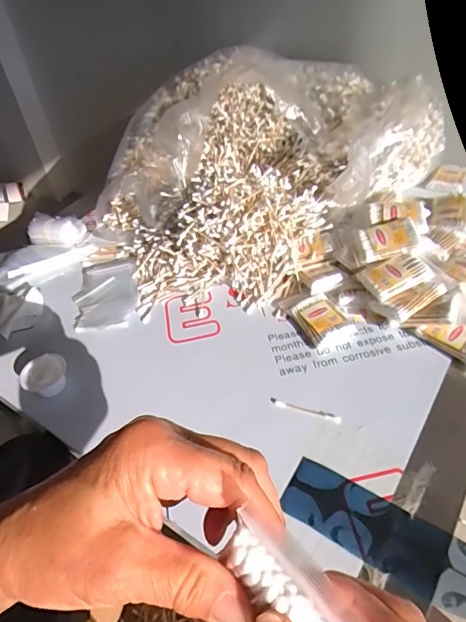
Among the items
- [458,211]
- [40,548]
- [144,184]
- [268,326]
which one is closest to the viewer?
[40,548]

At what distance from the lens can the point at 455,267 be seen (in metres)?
0.573

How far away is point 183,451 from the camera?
18.0 cm

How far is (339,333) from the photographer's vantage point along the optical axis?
0.552 m

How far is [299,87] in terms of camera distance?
855 millimetres

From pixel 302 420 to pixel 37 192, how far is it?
66.54 inches

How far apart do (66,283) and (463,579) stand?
0.648 m

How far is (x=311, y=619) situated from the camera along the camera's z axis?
158 mm

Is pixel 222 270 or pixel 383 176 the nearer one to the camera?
pixel 222 270

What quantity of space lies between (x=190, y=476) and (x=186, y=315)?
0.448 metres

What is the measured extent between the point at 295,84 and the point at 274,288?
18.31 inches

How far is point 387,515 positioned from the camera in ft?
1.345

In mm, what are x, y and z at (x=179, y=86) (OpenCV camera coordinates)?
(-107, -447, 885)

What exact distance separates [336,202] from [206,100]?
0.254m

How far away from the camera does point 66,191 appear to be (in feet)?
5.988

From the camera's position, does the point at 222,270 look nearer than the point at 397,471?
No

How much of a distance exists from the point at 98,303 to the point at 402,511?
1.521ft

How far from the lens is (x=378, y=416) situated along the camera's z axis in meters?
0.481

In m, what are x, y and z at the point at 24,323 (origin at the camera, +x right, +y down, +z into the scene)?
(-0.298, 0.017, 0.634)

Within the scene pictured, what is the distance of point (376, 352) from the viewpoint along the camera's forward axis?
1.782ft

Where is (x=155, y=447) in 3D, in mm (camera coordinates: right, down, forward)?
(-31, 54, 176)

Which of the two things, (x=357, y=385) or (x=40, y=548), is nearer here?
(x=40, y=548)

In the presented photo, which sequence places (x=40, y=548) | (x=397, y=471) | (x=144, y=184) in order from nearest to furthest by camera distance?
(x=40, y=548) → (x=397, y=471) → (x=144, y=184)
